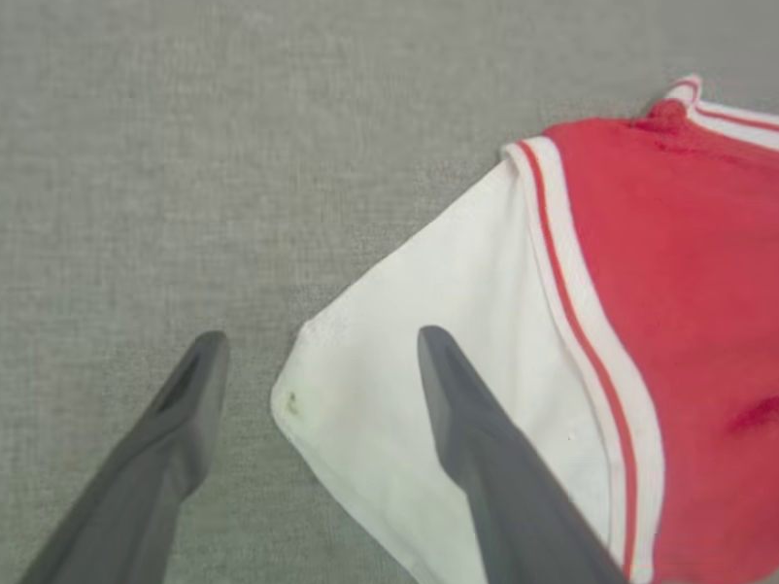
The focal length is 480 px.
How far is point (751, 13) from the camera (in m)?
0.24
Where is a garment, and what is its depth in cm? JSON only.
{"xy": [732, 244], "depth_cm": 18.2}
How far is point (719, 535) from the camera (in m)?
0.15
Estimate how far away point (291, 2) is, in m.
0.19
